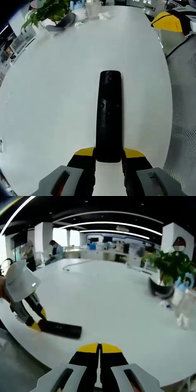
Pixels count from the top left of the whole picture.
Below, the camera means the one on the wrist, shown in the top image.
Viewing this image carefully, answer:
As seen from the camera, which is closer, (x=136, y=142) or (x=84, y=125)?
(x=136, y=142)

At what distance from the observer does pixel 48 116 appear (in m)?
0.155

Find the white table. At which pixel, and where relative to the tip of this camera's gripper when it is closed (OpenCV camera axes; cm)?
(57, 102), offset (-9.8, -5.4, 4.4)

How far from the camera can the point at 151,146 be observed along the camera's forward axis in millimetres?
103

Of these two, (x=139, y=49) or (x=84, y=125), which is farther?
(x=139, y=49)

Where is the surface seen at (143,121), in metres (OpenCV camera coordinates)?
(0.072, 0.037, 0.121)

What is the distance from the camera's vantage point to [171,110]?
0.378ft

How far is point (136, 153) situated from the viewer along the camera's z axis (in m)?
0.073

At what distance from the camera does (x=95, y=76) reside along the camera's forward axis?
0.546 ft

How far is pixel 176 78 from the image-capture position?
0.442 ft

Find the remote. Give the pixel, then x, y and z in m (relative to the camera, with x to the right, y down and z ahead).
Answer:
(109, 116), at (0.015, 0.025, 0.112)

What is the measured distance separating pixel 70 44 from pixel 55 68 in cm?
10.9

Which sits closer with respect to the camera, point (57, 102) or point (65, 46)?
point (57, 102)

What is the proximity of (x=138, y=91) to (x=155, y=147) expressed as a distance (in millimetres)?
102

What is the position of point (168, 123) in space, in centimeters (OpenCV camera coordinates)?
(12.1, 4.2, 10.9)

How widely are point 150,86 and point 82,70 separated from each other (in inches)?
5.60

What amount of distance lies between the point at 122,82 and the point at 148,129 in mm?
94

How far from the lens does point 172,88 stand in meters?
0.145

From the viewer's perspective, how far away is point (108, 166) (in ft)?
0.341
